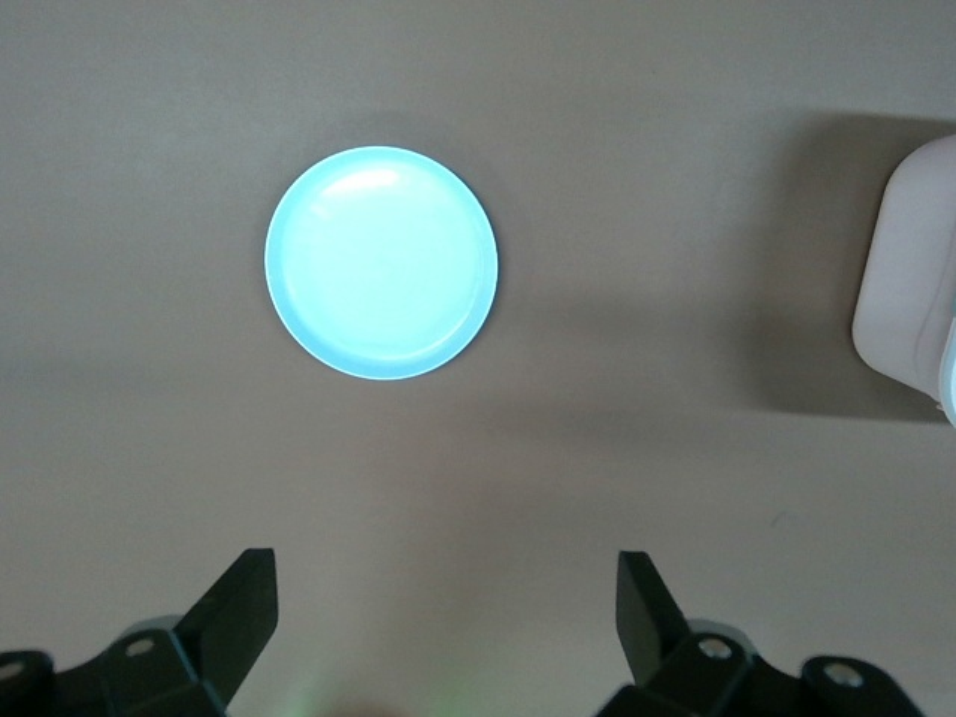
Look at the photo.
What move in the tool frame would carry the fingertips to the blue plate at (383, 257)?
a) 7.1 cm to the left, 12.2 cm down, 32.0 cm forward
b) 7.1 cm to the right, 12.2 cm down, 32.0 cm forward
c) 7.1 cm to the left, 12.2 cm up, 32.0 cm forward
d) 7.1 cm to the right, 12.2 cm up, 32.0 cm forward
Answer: c)
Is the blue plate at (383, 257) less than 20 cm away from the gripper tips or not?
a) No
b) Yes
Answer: a)
